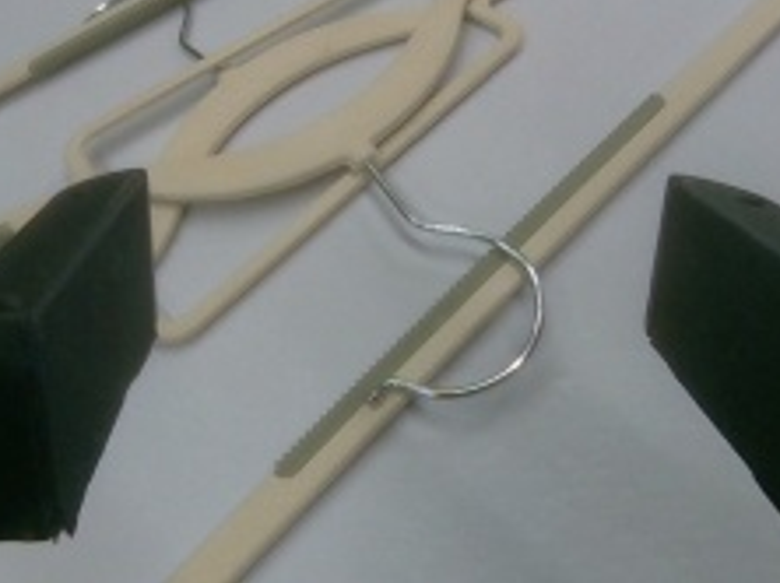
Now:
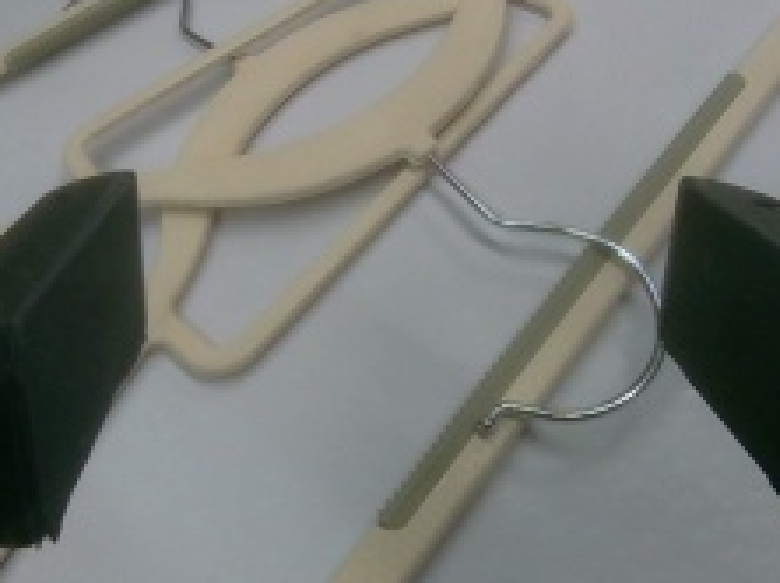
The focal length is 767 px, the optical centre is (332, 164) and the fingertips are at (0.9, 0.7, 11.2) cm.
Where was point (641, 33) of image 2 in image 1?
[581, 54]
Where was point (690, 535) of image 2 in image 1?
[535, 498]
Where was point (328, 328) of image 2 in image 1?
[263, 308]
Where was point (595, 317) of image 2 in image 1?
[488, 310]
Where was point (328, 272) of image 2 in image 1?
[271, 260]
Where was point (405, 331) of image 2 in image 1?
[326, 314]
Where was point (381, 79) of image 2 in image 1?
[341, 91]
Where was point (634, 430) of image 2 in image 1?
[505, 408]
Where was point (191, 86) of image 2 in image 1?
[179, 93]
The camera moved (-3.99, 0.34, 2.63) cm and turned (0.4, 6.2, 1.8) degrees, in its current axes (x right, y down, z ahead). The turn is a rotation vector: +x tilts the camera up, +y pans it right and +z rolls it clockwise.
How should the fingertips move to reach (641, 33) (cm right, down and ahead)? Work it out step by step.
Match in image 1: (581, 54)
Lens distortion: small
With the camera's turn undone = (581, 54) rotated by (-0.4, -6.2, -1.8) degrees = (489, 56)
Parallax in x = 489 - 641 = -152 px
Pixels from centre = 489 - 332 = 157 px
Depth = (focal length * move right - pixels from centre * move ahead) / parallax = (767 * (-3.99) - 157 * 2.63) / (-152) = (-3060.33 - 412.91) / (-152) = -3473.24 / (-152) = 22.9 cm
Right of the camera = (x - centre x) * depth / focal length = (641 - 332) * 22.9 / 767 = 9.2 cm
Down from the camera = (y - centre y) * depth / focal length = (33 - 164) * 22.9 / 767 = -3.9 cm
From the fingertips = (right, down, depth) - fingertips = (9.2, -3.9, 22.9) - (0.9, 0.7, 11.2) = (8.3, -4.6, 11.7) cm
If I closed now, would that point be between the fingertips? no
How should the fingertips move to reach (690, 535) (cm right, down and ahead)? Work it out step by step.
Match in image 1: (535, 498)
Lens distortion: small
With the camera's turn undone = (535, 498) rotated by (-0.4, -6.2, -1.8) degrees = (459, 491)
Parallax in x = 459 - 690 = -231 px
Pixels from centre = 459 - 332 = 127 px
Depth = (focal length * move right - pixels from centre * move ahead) / parallax = (767 * (-3.99) - 127 * 2.63) / (-231) = (-3060.33 - 334.01) / (-231) = -3394.34 / (-231) = 14.7 cm
Right of the camera = (x - centre x) * depth / focal length = (690 - 332) * 14.7 / 767 = 6.9 cm
Down from the camera = (y - centre y) * depth / focal length = (535 - 164) * 14.7 / 767 = 7.1 cm
From the fingertips = (right, down, depth) - fingertips = (6.9, 7.1, 14.7) - (0.9, 0.7, 11.2) = (6.0, 6.4, 3.5) cm
If I closed now, would that point be between the fingertips? no
